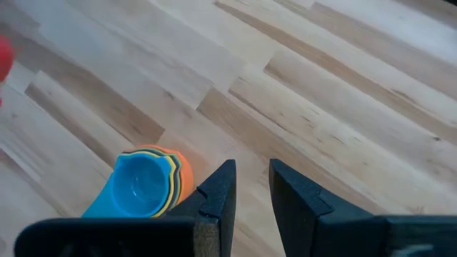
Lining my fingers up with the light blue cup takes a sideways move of 12.1 centimetres left.
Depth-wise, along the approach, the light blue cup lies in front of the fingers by 11.8 centimetres.
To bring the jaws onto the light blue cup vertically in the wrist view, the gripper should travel 10.0 centimetres down.
